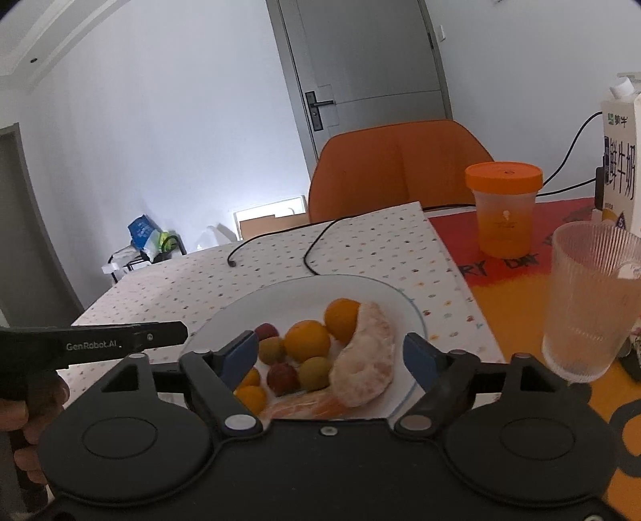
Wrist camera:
How far into the scene is the surface at (336, 317), counting from the camera?
0.24 m.
The surface at (247, 29) is how far from the camera?
1.31 m.
Tell me which of the surface at (289, 140) and the surface at (278, 388) sits nearer to the lens.
The surface at (278, 388).
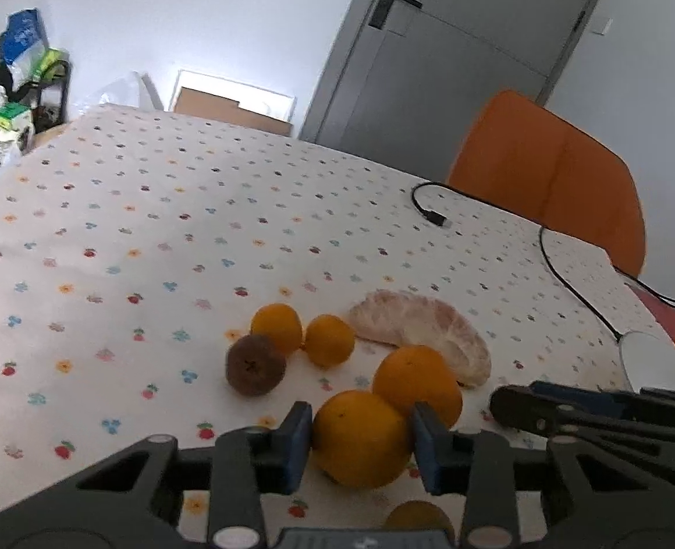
How far into the scene is the surface at (48, 473), counting from the camera?
0.12 m.
The surface at (220, 410) is how far from the camera?
0.17 m.
Tell me which of the surface at (279, 484) and the surface at (186, 523) sits nearer to the lens.
The surface at (279, 484).
